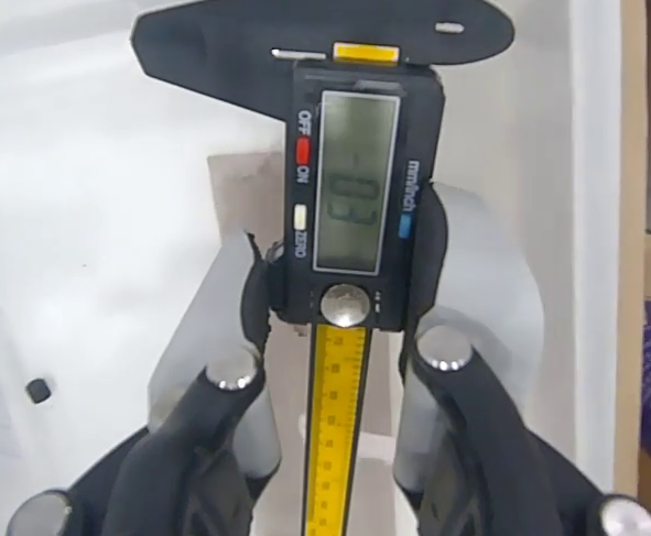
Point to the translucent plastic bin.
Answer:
(605, 14)

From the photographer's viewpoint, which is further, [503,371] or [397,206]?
[397,206]

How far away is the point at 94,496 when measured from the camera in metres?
0.077

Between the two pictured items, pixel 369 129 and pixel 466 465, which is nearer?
pixel 466 465

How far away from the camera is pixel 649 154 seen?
0.135 metres

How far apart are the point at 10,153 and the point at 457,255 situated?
0.157 metres

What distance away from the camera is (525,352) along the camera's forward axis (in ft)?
0.304

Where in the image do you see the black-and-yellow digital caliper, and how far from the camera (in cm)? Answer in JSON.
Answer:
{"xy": [358, 190], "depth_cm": 11.1}

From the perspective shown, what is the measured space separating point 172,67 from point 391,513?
0.661 ft

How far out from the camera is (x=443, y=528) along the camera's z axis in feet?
0.264

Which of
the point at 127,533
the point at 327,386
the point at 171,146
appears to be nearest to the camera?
the point at 127,533

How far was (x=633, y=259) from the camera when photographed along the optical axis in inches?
4.72

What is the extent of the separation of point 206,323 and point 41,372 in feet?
0.463

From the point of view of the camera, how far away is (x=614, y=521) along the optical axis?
0.226 feet

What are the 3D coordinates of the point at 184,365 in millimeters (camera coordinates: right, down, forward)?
(-24, 17, 91)

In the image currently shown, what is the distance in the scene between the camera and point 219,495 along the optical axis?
82 millimetres

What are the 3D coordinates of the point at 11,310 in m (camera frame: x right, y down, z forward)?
(-0.116, 0.016, 0.197)

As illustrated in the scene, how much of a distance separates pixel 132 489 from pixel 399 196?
7.3 cm

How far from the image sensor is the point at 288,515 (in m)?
0.229
